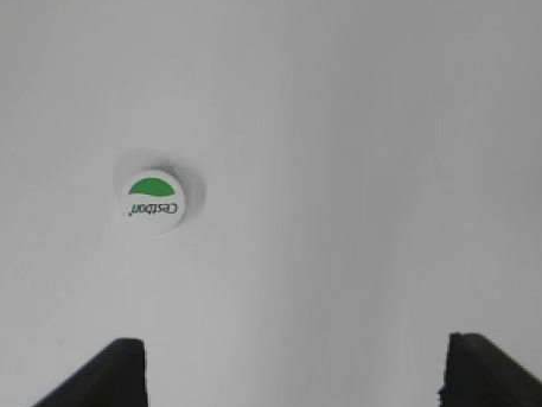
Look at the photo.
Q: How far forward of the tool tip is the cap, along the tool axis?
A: 6.6 inches.
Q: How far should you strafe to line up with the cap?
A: 2.7 inches to the left.
